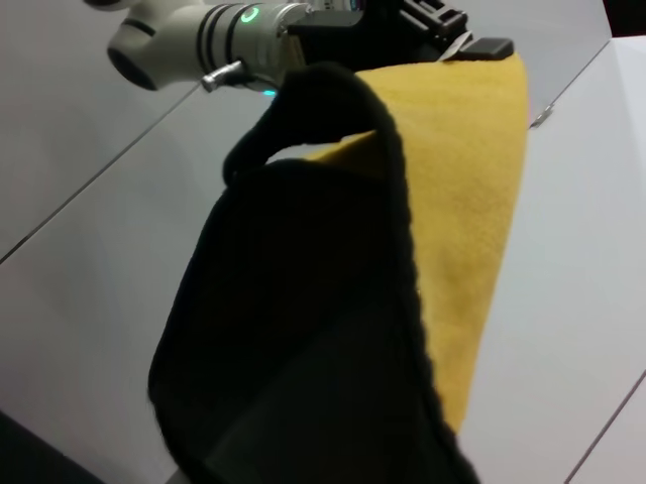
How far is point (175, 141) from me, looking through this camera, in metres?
Looks like 0.672 m.
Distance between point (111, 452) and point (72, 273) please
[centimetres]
Around 22.3 cm.
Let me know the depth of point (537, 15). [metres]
Point (537, 15) sits about 0.873 m away.
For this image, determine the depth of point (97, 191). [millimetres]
Roughly 641 mm from the viewpoint.
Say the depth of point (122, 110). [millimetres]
635 mm, roughly.
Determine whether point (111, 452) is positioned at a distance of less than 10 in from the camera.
No.
